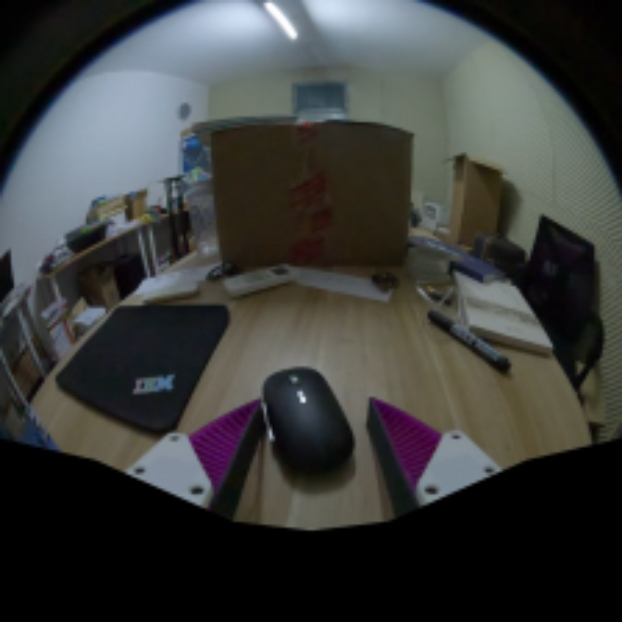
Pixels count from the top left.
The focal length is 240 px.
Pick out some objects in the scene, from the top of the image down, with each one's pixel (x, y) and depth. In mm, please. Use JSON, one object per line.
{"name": "tall brown cardboard box", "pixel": [476, 184], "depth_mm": 1404}
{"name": "large brown cardboard box", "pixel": [317, 192], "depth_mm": 428}
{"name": "tall brown cardboard box", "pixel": [137, 201], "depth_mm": 1825}
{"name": "clear plastic container", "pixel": [201, 204], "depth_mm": 525}
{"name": "white power strip", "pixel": [273, 276], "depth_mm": 417}
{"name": "white paper sheet", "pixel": [190, 276], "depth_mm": 483}
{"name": "white paper sheet", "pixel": [365, 287], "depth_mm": 414}
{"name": "white power strip", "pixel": [181, 290], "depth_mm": 393}
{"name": "white book", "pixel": [495, 309], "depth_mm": 307}
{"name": "black marker pen", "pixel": [459, 331], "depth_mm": 272}
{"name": "black mouse pad", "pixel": [145, 365], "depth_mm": 233}
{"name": "black computer mouse", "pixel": [309, 429], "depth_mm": 137}

